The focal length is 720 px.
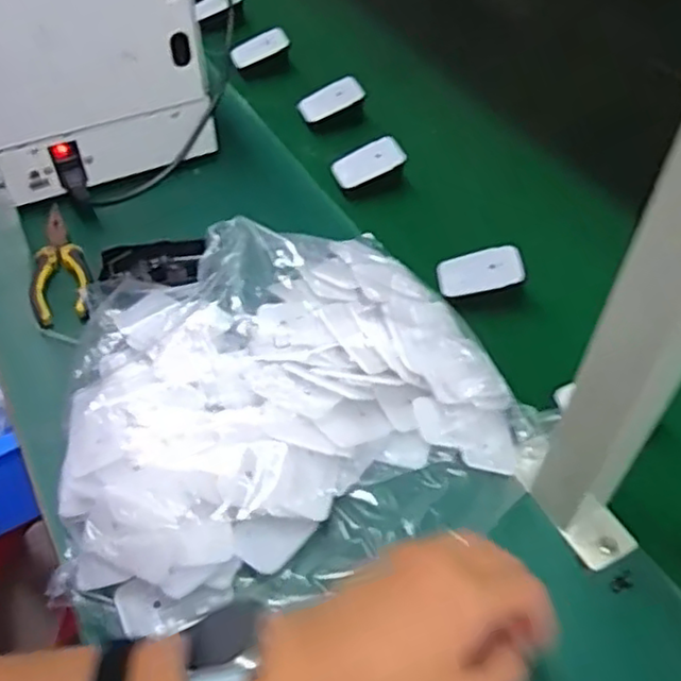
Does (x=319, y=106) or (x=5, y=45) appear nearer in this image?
(x=5, y=45)

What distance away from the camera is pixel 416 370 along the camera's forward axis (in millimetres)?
535

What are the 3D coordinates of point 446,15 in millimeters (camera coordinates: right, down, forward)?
(261, -798, 1748)

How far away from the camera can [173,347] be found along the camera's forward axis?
0.52 m

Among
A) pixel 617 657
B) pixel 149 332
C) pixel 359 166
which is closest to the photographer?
pixel 617 657

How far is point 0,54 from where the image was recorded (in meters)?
0.60

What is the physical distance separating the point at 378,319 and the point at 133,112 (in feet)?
1.10

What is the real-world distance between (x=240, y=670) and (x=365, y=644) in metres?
0.06

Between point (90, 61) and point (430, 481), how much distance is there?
0.47 metres

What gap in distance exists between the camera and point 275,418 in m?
0.49

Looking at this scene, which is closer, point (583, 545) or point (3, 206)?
point (583, 545)

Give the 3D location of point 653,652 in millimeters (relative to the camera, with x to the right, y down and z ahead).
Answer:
(194, 193, 453)

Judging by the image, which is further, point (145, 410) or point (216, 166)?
point (216, 166)

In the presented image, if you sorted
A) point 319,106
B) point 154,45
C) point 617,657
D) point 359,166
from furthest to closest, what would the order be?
point 319,106 → point 359,166 → point 154,45 → point 617,657

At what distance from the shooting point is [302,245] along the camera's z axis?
593mm

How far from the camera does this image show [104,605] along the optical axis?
18.03 inches

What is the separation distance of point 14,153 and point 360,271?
1.137 feet

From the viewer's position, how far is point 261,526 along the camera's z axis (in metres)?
0.48

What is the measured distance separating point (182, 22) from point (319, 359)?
13.63 inches

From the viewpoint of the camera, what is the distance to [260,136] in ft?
2.50

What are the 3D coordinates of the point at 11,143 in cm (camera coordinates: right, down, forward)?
(-30.3, -18.1, 65.1)

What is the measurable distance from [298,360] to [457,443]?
0.429ft

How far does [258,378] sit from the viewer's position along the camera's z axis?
0.52 m
